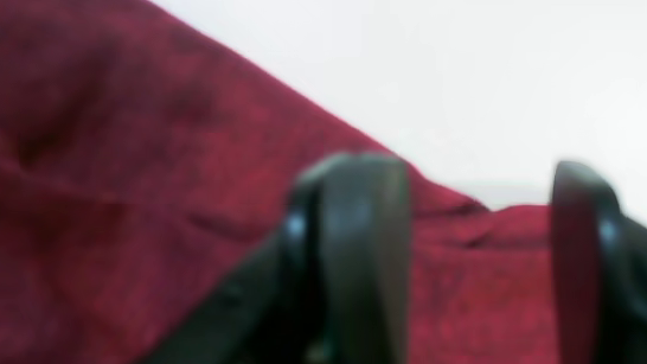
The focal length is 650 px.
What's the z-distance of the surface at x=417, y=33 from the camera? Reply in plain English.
Along the camera's viewing axis, the surface at x=417, y=33 is 8 in out.
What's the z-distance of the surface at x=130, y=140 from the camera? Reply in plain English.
Along the camera's viewing axis, the surface at x=130, y=140 is 8 in out.
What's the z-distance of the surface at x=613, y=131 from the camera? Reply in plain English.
Along the camera's viewing axis, the surface at x=613, y=131 is 9 in out.
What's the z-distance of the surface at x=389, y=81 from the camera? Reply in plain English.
Along the camera's viewing axis, the surface at x=389, y=81 is 8 in out.
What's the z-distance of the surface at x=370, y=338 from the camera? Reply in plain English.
Along the camera's viewing axis, the surface at x=370, y=338 is 3 in out.
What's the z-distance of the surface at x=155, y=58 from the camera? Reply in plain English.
Along the camera's viewing axis, the surface at x=155, y=58 is 8 in out.
